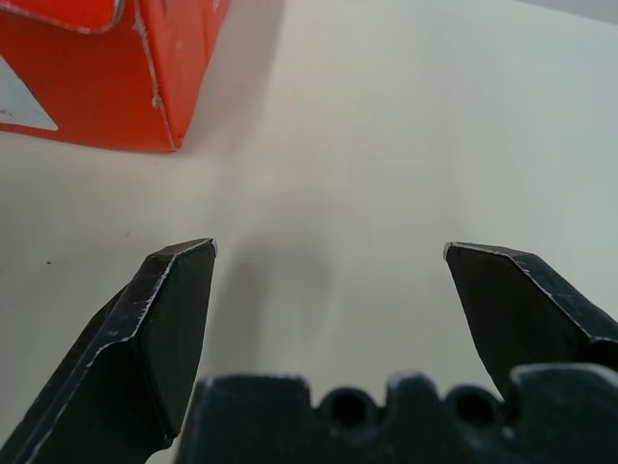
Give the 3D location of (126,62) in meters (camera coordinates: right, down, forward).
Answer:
(-0.046, -0.043, 0.096)

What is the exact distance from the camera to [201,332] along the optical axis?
0.084m

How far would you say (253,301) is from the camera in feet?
0.387

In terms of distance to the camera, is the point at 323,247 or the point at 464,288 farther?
the point at 323,247

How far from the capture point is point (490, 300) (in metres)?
0.083

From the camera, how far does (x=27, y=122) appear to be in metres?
0.121

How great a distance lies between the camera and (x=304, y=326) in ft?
0.384

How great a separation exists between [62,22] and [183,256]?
60mm

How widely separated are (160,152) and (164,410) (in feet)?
0.309

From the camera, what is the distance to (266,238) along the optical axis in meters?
0.129

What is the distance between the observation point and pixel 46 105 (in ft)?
0.368

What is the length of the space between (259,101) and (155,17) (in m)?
0.067

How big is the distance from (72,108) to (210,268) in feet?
0.218

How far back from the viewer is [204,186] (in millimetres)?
133

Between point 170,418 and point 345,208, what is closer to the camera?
point 170,418

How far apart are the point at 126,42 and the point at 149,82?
0.013m

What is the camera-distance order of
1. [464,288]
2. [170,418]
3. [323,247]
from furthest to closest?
[323,247]
[464,288]
[170,418]

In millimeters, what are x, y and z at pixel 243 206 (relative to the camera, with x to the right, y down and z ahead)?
(-21, -8, 133)

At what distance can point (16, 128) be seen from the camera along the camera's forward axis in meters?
0.126

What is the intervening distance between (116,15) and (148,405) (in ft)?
0.270

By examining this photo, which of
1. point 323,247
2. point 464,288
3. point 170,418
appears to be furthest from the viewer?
point 323,247

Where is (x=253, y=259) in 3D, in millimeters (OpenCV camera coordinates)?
(-17, 10, 125)
